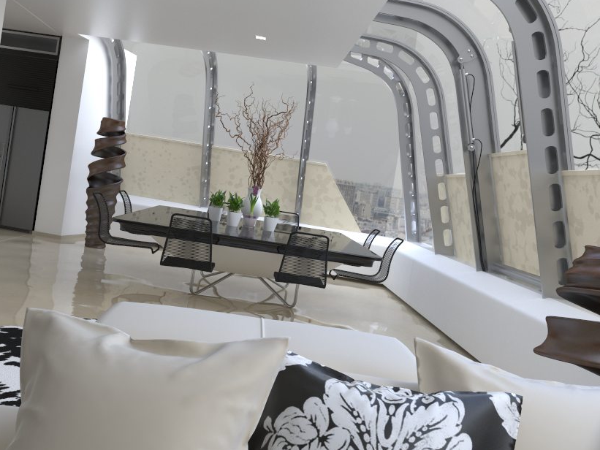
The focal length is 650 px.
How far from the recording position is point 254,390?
130 cm

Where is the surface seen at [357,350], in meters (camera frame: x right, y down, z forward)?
(0.16, 0.36, 1.84)

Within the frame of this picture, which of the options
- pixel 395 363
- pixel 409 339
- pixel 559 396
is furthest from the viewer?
pixel 409 339

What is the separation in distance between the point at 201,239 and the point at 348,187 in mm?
4592

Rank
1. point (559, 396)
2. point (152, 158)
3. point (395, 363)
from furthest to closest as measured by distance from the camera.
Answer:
point (152, 158) > point (395, 363) > point (559, 396)

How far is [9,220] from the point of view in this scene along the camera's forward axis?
9.64 metres

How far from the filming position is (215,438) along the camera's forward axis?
122 centimetres

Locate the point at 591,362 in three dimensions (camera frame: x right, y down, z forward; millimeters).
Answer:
(1193, 564, 2619)

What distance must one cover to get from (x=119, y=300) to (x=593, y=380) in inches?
160

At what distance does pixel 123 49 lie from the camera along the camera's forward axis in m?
10.1

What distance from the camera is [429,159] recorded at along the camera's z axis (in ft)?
26.4

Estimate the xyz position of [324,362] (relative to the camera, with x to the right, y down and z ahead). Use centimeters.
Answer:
(6, 37, 172)

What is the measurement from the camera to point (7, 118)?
960 centimetres

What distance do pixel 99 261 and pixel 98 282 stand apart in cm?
137

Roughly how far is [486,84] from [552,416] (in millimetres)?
5445

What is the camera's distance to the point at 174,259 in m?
5.54

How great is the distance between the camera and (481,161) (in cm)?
645

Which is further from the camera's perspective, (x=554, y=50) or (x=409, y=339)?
(x=409, y=339)

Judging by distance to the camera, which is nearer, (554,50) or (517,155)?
(554,50)

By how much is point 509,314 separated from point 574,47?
2.08m

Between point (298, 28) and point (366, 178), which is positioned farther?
point (366, 178)

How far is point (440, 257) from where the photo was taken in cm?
786

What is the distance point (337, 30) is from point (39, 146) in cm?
522
